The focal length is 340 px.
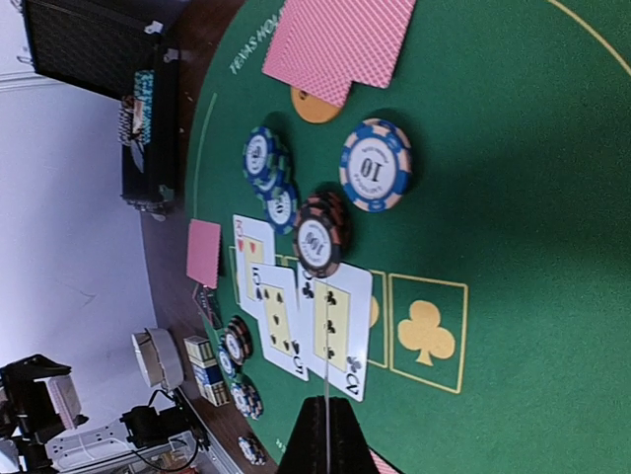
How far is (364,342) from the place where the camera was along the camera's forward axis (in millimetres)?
184

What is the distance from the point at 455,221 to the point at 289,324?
6.01 inches

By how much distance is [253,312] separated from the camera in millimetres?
284

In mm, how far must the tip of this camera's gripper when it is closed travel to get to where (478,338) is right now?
76

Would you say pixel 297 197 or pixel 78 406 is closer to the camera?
pixel 297 197

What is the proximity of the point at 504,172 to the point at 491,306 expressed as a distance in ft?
0.18

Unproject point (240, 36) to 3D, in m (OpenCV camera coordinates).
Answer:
(-0.067, -0.166, 0.241)

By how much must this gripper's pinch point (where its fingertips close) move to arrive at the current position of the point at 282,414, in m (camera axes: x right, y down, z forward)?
(-0.037, 0.111, 0.187)

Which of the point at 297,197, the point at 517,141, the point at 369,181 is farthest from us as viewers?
the point at 297,197

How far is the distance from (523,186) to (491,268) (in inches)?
1.38

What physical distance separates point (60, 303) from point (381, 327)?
0.79 metres

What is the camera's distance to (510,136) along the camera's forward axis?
10.7 centimetres

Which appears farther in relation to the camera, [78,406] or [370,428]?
[78,406]

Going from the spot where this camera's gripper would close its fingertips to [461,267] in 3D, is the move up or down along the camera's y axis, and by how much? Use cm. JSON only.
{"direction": "up", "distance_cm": 4.1}

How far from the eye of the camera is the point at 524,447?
11.1 centimetres

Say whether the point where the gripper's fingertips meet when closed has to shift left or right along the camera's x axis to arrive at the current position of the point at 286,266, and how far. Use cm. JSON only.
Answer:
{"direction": "left", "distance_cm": 2.5}

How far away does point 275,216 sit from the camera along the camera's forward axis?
0.23 metres

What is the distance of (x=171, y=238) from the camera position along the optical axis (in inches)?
18.74

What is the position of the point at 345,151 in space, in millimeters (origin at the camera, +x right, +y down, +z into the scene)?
(12, -41, 160)

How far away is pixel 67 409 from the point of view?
26.9 cm

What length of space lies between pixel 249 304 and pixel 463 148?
0.22 meters

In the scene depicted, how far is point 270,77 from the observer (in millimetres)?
216

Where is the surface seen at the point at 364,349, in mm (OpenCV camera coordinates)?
(25, 65, 184)

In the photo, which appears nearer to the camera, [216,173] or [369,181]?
[369,181]

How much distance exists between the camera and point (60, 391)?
0.887 feet

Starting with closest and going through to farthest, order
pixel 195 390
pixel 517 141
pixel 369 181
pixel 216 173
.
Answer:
1. pixel 517 141
2. pixel 369 181
3. pixel 216 173
4. pixel 195 390
